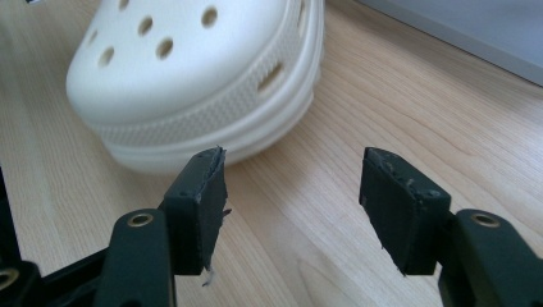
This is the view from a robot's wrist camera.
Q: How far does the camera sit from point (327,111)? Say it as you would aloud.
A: twenty-one centimetres
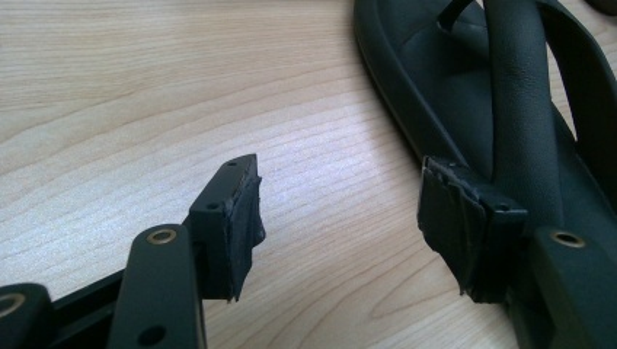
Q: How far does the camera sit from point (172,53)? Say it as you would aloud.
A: sixteen centimetres
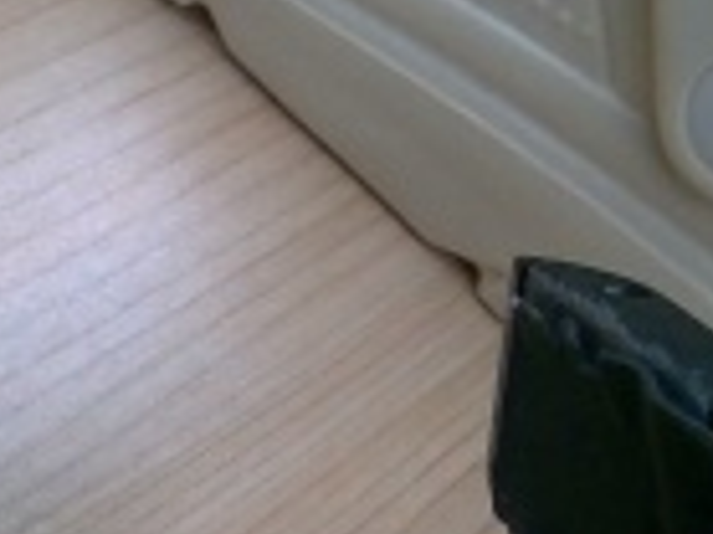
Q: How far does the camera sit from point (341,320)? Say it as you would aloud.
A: seventeen centimetres
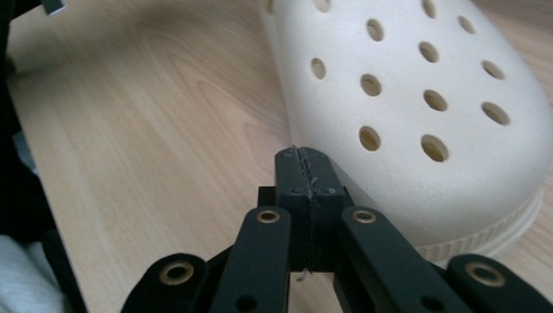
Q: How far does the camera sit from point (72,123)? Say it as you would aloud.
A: twenty-one centimetres
